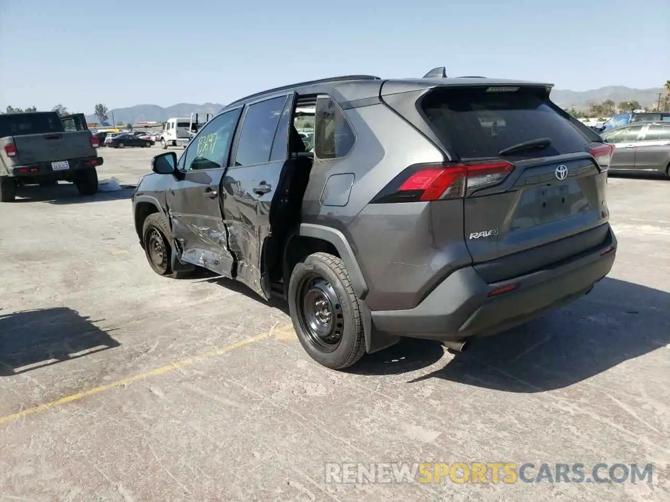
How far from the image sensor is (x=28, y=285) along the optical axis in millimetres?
5871

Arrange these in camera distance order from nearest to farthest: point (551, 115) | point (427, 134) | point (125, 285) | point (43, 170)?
point (427, 134)
point (551, 115)
point (125, 285)
point (43, 170)

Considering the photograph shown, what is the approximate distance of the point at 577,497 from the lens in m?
2.31

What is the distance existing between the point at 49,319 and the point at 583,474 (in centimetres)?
442

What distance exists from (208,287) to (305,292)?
2.26 meters

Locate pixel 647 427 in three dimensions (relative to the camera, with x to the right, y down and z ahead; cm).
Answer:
(166, 94, 278)

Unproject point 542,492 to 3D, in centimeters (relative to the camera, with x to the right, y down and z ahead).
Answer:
(93, 108, 235)

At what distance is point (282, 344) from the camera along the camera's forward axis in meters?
4.06

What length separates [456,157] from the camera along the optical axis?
2.76m

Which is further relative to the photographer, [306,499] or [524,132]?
[524,132]

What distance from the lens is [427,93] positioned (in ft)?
9.61

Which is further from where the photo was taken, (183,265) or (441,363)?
(183,265)

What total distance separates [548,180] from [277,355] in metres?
2.21

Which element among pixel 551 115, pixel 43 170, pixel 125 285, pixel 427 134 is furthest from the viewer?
pixel 43 170

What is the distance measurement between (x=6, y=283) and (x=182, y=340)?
3.07 meters

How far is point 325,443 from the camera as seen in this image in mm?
2787

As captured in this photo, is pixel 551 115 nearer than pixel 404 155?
No

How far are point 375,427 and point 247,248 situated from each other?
184 cm

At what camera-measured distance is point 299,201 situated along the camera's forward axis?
362cm

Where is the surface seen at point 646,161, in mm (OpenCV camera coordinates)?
(7746, -2222, 13062)

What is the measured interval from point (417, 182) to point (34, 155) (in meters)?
12.0

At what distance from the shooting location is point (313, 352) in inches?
145

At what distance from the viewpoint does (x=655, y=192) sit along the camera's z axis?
11.1 metres
